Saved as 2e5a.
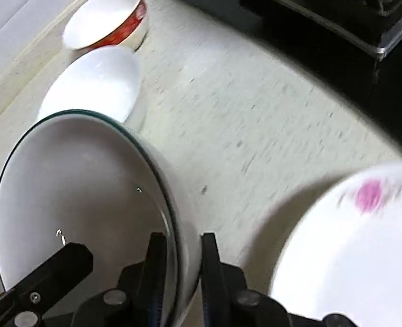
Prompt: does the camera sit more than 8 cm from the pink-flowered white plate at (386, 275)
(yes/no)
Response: Yes

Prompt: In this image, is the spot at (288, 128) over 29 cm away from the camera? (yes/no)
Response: No

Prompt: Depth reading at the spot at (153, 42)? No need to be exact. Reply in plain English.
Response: Approximately 29 cm.

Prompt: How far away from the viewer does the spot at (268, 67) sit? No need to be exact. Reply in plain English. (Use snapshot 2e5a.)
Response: 23 cm, roughly.

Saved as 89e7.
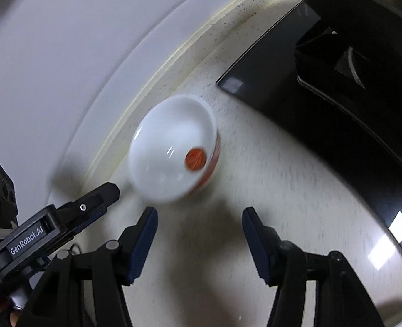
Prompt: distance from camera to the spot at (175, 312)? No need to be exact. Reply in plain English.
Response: I'd estimate 15 cm.

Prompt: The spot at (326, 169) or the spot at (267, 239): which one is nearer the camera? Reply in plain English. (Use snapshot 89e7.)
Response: The spot at (267, 239), I think.

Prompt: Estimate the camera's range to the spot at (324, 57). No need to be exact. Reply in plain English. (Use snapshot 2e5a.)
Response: Depth: 22 cm.

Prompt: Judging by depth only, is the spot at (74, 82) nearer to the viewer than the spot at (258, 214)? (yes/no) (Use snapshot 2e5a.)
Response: No

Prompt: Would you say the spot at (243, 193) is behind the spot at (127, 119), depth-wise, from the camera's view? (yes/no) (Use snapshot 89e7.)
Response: No

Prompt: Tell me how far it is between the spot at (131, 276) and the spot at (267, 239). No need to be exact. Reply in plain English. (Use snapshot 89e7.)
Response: 7 cm or so.

